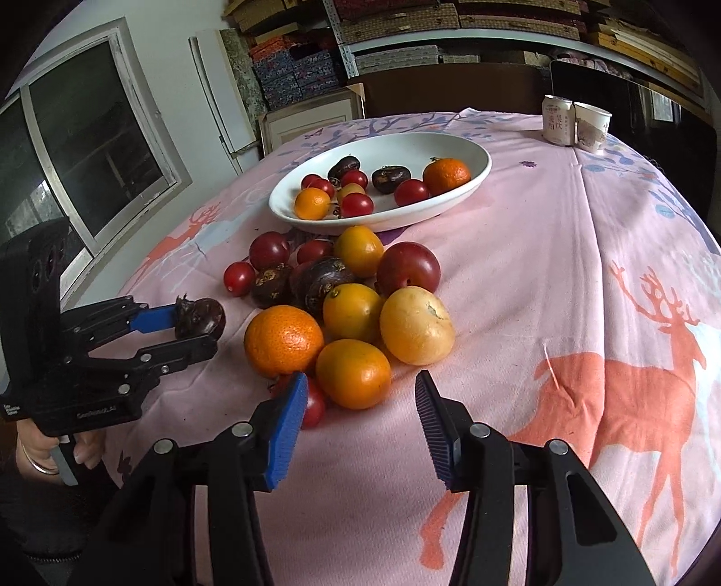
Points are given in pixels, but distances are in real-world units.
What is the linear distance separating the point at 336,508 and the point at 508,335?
0.132m

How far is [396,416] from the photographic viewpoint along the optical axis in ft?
0.441

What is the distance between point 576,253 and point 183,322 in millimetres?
300

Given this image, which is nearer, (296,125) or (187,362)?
(187,362)

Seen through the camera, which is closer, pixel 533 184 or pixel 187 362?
pixel 187 362

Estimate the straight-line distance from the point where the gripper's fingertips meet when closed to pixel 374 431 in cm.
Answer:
2.7

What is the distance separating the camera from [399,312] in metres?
0.141

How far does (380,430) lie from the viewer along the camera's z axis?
0.131 metres

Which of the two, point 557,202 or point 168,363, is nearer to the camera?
point 168,363

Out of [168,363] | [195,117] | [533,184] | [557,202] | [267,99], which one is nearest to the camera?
[168,363]

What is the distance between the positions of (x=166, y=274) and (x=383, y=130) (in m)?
0.514

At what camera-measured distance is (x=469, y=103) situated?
89.9 cm

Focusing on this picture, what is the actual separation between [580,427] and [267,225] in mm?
359

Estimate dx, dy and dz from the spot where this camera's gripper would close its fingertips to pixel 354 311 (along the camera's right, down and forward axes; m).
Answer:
(-0.006, -0.034, 0.023)

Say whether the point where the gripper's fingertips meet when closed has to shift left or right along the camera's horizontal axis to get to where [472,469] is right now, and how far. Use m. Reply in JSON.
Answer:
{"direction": "right", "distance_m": 0.030}

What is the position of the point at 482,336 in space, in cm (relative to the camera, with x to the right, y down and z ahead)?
(7.1, 1.7, 15.3)

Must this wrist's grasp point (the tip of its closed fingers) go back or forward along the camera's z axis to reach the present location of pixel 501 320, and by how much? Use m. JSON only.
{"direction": "forward", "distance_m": 0.028}

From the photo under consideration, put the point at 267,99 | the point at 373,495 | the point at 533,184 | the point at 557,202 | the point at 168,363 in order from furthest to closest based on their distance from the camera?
the point at 267,99
the point at 533,184
the point at 557,202
the point at 168,363
the point at 373,495

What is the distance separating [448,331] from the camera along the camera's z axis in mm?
136

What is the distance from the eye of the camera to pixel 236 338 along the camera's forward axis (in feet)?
0.665

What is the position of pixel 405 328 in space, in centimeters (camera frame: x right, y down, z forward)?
(2.1, 1.0, 13.7)

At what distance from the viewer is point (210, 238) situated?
350 mm

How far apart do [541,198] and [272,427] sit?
31.3 cm

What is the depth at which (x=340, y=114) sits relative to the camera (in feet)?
3.657

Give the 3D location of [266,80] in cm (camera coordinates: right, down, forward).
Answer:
(-57.6, -136.0, 116.6)

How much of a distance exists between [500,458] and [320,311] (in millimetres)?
137

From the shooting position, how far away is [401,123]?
533 mm
